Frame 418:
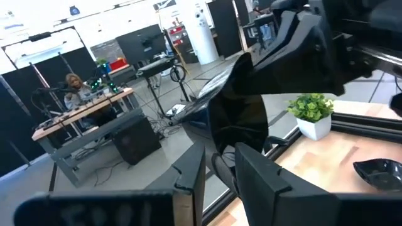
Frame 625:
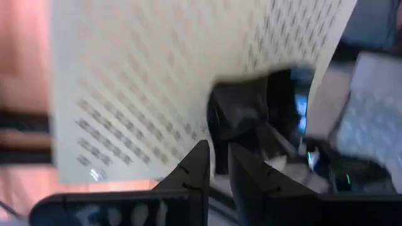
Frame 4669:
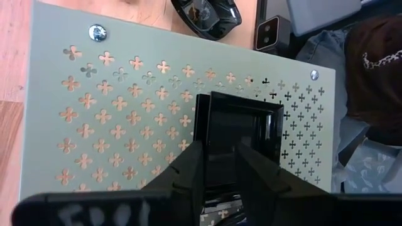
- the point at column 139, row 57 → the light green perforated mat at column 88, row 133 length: 0.05 meters
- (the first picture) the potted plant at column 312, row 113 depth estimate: 0.54 meters
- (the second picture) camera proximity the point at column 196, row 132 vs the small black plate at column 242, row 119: the small black plate at column 242, row 119
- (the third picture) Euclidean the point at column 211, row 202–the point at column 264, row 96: 0.09 meters
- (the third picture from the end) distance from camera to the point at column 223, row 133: 0.14 meters
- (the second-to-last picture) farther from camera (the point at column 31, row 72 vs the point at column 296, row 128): the point at column 31, row 72
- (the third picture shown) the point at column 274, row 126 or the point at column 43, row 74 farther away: the point at column 274, row 126
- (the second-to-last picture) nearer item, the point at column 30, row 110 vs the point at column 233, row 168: the point at column 233, row 168
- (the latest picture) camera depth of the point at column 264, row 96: 0.15 meters
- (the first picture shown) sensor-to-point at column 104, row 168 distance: 2.88 meters
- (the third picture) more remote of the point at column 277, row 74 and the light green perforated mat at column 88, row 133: the point at column 277, row 74
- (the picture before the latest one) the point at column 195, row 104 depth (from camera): 0.17 meters
